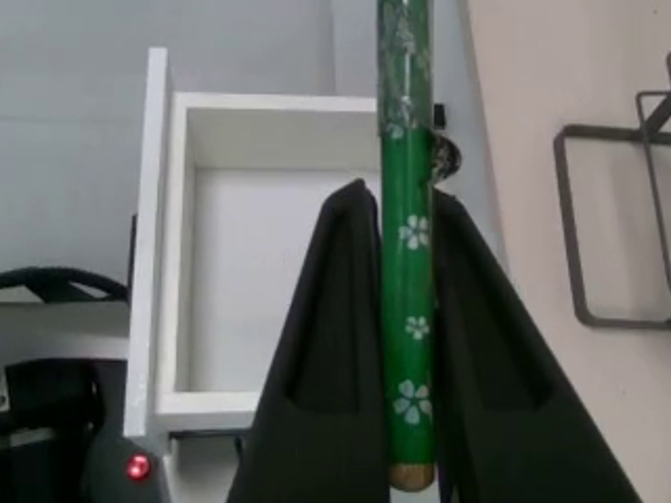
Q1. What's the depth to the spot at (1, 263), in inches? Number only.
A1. 43.2

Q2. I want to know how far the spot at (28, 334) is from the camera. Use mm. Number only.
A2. 809

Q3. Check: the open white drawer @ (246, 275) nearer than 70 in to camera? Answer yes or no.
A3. Yes

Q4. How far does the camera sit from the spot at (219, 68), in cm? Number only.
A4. 120.9

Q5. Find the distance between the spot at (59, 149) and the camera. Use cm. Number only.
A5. 115.9

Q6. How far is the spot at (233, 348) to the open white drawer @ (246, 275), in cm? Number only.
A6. 7.9

